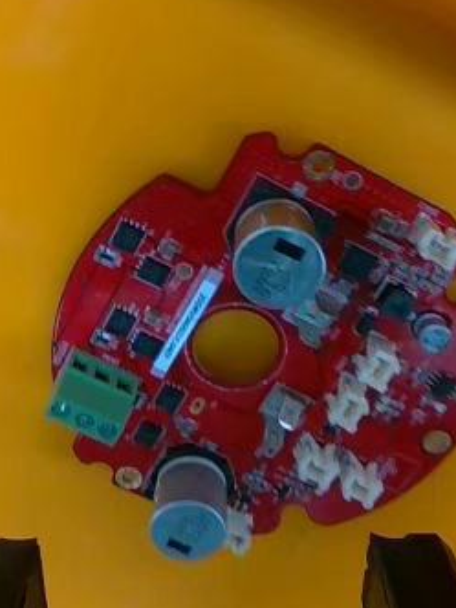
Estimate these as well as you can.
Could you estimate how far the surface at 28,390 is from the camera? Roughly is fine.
Close to 6in.

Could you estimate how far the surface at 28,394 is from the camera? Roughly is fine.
Close to 6in.

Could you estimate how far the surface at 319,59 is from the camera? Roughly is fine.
Close to 5in.

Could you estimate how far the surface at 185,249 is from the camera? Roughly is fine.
Close to 6in.

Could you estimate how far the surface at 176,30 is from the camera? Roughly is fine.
Close to 5in.

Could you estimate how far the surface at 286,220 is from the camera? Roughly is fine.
Close to 5in.

